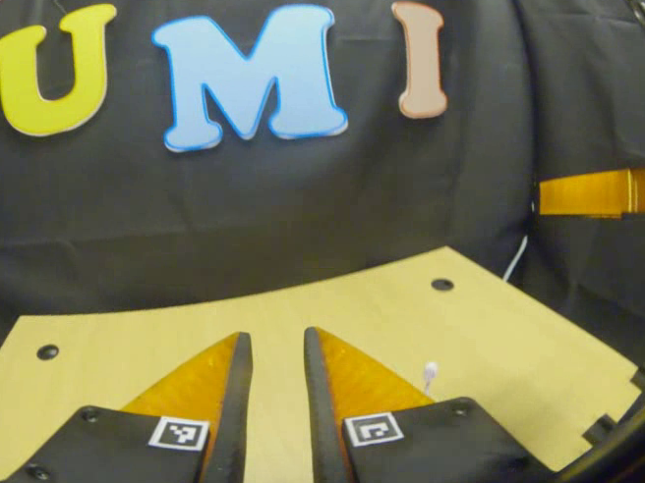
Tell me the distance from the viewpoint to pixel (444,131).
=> It's roughly 27.8 inches from the lens.
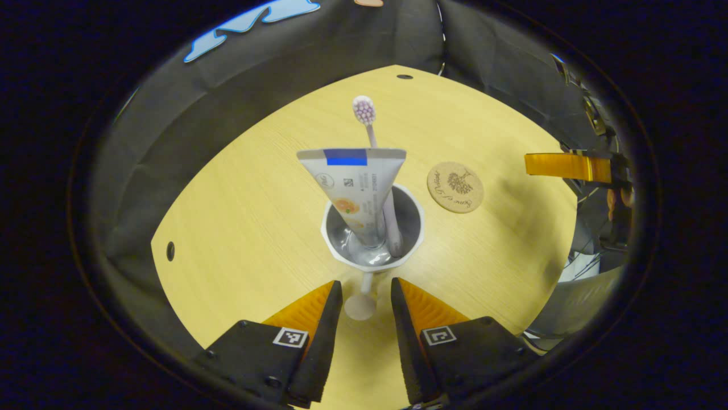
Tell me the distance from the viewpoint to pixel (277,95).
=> It's roughly 17.5 inches from the lens.
